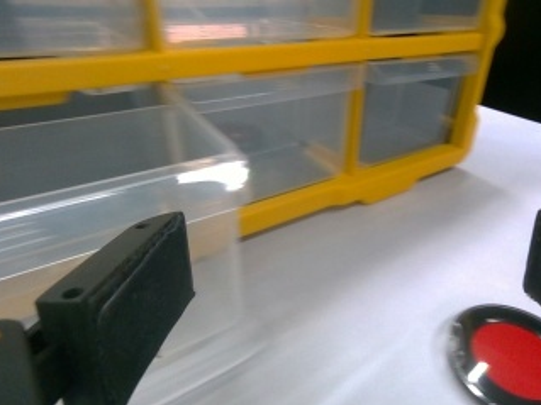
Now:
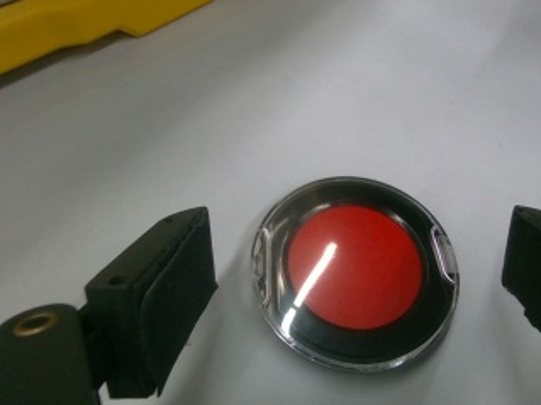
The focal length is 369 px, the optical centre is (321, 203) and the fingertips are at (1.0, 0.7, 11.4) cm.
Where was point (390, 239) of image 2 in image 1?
out of view
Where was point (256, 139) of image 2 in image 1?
[443, 274]
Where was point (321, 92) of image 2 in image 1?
[484, 254]
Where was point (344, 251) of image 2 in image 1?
[510, 349]
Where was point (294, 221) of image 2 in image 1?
[475, 324]
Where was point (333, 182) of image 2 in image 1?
[499, 307]
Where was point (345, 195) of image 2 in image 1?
[507, 317]
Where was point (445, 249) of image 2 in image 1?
out of view
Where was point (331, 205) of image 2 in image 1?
[498, 321]
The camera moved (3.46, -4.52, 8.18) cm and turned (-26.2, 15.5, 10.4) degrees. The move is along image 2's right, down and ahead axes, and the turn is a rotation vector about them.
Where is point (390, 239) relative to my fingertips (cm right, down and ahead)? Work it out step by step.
In image 1: out of view, so can't triangulate
Depth by eye: about 11.9 cm
Right of the camera = (x - centre x) * depth / focal length = (390 - 321) * 11.9 / 369 = 2.2 cm
Down from the camera = (y - centre y) * depth / focal length = (239 - 203) * 11.9 / 369 = 1.2 cm
Offset = (right, down, depth) - fingertips = (2.2, 1.2, 11.9) - (1.0, 0.7, 11.4) = (1.2, 0.5, 0.5) cm
Between the fingers? yes
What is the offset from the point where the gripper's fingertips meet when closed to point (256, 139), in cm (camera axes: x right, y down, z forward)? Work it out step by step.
In image 1: (443, 274)
Lens distortion: small
With the camera's turn undone = (443, 274) rotated by (26.2, -15.5, -10.4) degrees = (335, 89)
Parallax in x = 335 - 256 = 79 px
Pixels from centre = 335 - 321 = 14 px
Depth = (focal length * move right - pixels from centre * move ahead) / parallax = (369 * 3.46 - 14 * 8.18) / 79 = (1276.74 - 114.52) / 79 = 1162.22 / 79 = 14.7 cm
Right of the camera = (x - centre x) * depth / focal length = (256 - 321) * 14.7 / 369 = -2.6 cm
Down from the camera = (y - centre y) * depth / focal length = (139 - 203) * 14.7 / 369 = -2.5 cm
Offset = (right, down, depth) - fingertips = (-2.6, -2.5, 14.7) - (1.0, 0.7, 11.4) = (-3.6, -3.2, 3.3) cm
Between the fingers? no
